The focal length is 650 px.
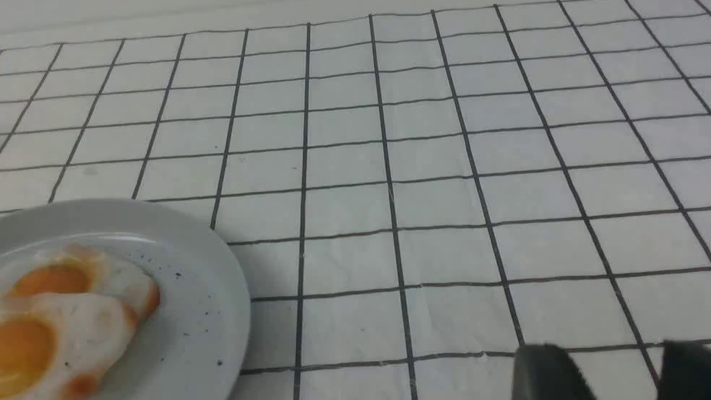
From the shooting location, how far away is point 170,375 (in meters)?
0.268

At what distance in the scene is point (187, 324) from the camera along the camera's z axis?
0.288 meters

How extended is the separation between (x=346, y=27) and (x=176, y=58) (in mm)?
127

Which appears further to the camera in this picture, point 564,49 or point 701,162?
point 564,49

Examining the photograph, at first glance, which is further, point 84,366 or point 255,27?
point 255,27

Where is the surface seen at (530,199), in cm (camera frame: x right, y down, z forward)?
(9.0, 0.0, 33.7)

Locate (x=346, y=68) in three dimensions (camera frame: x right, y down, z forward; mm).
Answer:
(-6, -90, 454)

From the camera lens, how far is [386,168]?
1.201 feet

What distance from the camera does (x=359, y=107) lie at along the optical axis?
1.365ft

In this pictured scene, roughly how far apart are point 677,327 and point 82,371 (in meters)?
0.239

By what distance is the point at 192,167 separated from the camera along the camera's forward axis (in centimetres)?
38.3

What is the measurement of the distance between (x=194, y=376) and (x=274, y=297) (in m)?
0.052

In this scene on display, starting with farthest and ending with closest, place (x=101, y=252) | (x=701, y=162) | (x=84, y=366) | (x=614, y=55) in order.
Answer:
(x=614, y=55) → (x=701, y=162) → (x=101, y=252) → (x=84, y=366)

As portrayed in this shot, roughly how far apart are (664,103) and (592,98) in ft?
0.130

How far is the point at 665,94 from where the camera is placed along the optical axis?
39.8 cm

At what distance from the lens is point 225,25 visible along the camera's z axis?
517 millimetres

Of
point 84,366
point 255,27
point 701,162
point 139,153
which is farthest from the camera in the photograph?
point 255,27

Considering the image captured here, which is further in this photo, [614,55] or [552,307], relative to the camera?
[614,55]

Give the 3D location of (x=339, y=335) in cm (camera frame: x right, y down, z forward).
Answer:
(-0.7, 5.8, 28.0)

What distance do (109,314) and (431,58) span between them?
0.279 meters

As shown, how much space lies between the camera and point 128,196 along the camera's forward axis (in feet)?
1.203

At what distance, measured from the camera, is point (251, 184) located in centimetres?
36.6

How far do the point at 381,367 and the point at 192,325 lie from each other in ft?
0.284
